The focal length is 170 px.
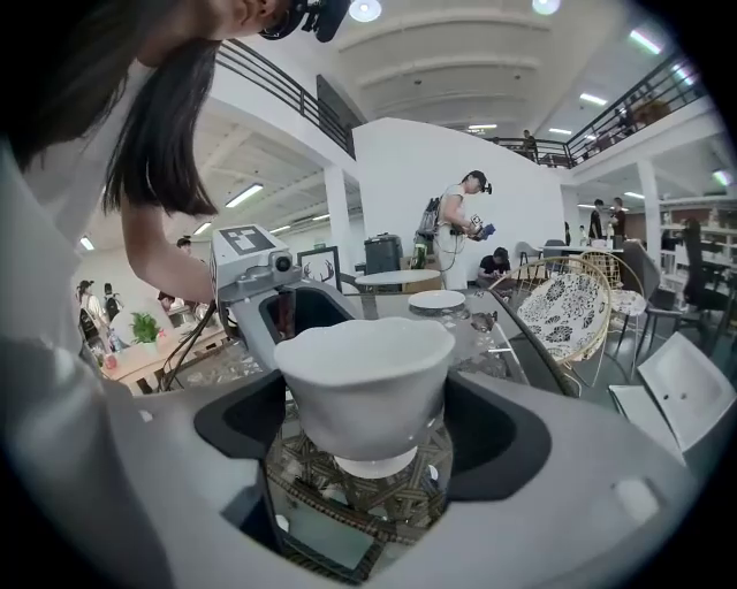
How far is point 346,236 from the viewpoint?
8.948 feet

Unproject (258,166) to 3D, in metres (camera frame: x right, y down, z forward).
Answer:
(-1.798, -2.051, 2.237)

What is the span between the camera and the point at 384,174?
2978 mm

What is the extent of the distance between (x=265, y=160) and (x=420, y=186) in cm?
267.0

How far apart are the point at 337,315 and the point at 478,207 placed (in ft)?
11.04

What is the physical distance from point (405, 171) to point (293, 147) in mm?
1996

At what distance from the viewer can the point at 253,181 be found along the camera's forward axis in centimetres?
256.2

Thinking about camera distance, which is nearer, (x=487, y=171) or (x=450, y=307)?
(x=450, y=307)

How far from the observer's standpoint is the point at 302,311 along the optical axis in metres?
0.20

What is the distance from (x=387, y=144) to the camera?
2.80 meters

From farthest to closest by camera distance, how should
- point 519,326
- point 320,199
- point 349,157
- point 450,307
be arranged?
point 320,199, point 349,157, point 450,307, point 519,326

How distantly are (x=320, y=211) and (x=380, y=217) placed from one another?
255.4cm

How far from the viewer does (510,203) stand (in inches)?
90.56

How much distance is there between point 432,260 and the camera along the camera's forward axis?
7.207ft

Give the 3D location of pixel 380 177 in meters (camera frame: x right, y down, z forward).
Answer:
(0.255, -2.176, 3.022)

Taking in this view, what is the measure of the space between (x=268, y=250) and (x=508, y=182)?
3737 millimetres

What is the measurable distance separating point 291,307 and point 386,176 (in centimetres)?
357.2

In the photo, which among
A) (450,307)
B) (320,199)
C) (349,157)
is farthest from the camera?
(320,199)

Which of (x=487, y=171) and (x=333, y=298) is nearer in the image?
(x=333, y=298)

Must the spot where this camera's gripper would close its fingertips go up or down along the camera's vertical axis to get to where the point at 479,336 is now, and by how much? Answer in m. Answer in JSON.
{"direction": "down", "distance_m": 0.030}

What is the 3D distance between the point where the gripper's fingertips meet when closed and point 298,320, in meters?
0.12

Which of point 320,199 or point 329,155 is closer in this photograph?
point 329,155

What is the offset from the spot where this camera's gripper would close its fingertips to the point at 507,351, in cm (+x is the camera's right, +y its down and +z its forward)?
(21.8, 4.0, 10.7)

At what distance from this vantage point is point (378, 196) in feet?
10.26

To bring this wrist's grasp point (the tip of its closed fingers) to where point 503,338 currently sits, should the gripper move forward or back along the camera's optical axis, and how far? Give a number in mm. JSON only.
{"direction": "forward", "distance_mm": 138}

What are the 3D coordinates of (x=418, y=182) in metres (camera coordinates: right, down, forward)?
(0.925, -1.950, 2.788)

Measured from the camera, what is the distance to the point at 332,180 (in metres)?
2.55
